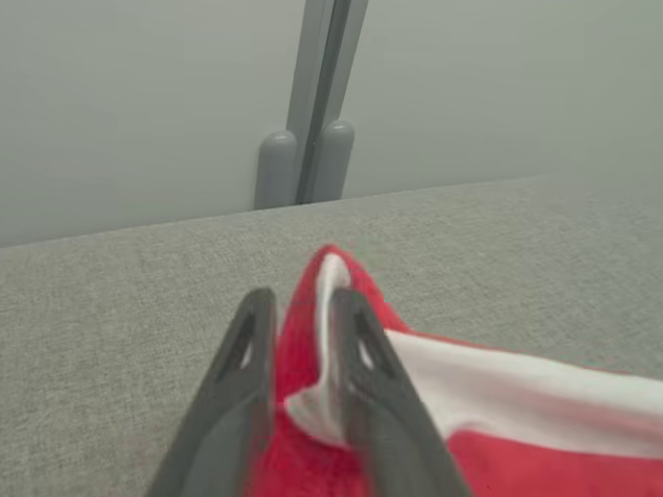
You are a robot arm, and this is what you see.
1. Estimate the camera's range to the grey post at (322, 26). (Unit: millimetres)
501
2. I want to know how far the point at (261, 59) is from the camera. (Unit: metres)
0.488
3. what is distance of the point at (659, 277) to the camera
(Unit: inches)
9.6
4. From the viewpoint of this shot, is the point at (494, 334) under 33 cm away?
Yep.
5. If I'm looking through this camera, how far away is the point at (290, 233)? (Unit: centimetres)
22.2
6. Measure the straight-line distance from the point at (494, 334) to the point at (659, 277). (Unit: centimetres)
11.0
